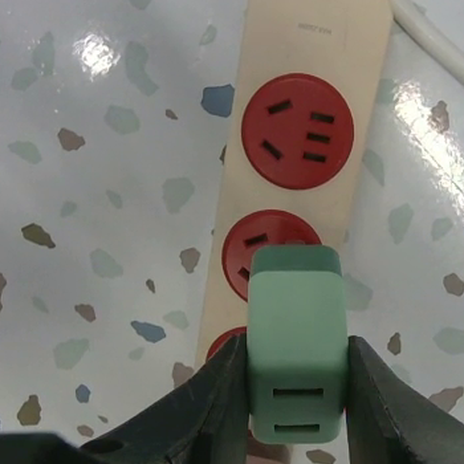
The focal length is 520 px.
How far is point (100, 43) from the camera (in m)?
0.194
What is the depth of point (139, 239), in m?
0.218
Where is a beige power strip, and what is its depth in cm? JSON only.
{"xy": [314, 23], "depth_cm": 16.0}
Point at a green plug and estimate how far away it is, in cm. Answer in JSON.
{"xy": [297, 338], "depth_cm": 13.2}
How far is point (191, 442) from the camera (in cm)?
7.6
